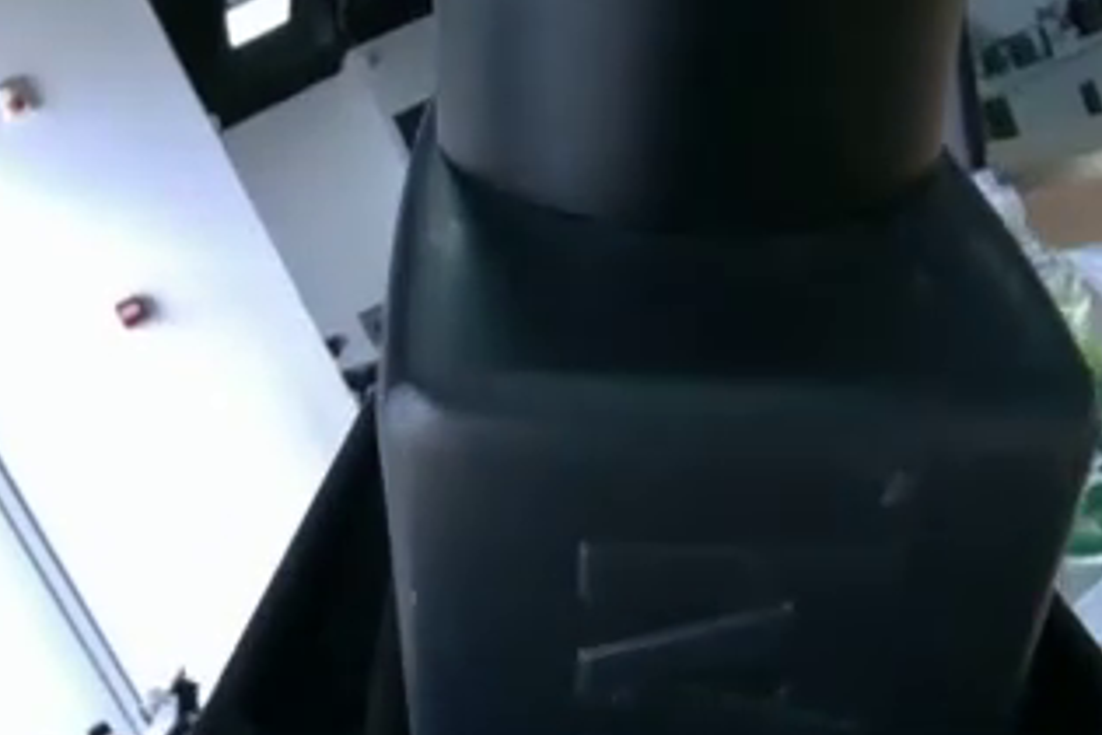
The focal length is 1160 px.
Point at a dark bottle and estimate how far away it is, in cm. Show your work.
Location: (739, 397)
Edge pixels: (387, 365), (1090, 387)
Size in the image = sqrt((1090 - 387)^2 + (387 - 365)^2) = 703 px
Actual size: about 3.5 cm
Distance = focal length * actual size / size in the image = 1160 * 3.5 / 703 = 5.8 cm
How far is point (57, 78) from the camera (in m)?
3.488
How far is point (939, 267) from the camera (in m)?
0.064
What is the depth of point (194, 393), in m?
3.576
